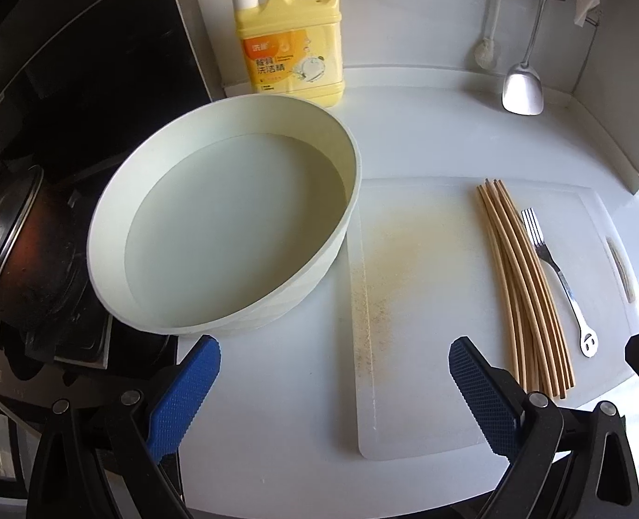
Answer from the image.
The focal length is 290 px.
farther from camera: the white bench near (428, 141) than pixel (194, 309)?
Yes.
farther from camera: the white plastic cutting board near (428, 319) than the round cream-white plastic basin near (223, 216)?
No.
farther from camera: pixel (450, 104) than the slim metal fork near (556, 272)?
Yes.
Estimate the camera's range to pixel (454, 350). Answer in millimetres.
102 mm.
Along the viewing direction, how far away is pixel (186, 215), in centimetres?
29.2 cm.
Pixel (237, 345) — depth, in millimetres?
240 mm.
